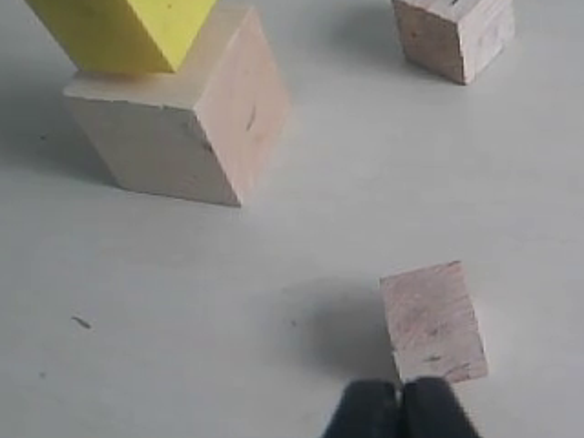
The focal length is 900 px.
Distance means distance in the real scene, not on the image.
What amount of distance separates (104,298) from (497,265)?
8.19 inches

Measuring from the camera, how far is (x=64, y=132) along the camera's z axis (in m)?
0.58

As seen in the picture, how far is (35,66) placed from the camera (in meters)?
0.63

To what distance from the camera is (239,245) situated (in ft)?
1.61

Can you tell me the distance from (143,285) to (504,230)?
0.19 metres

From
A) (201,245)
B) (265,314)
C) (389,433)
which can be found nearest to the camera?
(389,433)

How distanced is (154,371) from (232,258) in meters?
0.07

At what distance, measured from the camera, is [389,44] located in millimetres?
558

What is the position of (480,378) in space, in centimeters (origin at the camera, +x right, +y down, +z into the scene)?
(8.6, 7.3, 40.5)

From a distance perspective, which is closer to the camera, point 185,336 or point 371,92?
point 185,336

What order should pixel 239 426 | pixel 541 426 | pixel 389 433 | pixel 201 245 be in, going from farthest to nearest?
pixel 201 245 > pixel 239 426 > pixel 541 426 > pixel 389 433

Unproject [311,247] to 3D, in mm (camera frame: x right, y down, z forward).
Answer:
(10, 15, 478)

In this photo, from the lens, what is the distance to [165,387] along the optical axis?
0.45m

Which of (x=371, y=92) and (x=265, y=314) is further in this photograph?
(x=371, y=92)

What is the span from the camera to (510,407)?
1.290 feet

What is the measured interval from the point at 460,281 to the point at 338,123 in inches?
6.60

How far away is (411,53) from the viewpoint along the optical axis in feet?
1.76

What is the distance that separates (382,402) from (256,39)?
0.41 m

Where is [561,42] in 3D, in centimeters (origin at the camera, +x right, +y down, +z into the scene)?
(16.0, -10.5, 52.0)

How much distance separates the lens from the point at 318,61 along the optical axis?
56.6 centimetres

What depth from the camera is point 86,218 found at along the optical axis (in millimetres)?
534

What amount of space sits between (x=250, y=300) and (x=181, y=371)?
4.9 centimetres

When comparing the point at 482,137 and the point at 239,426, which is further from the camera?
the point at 482,137
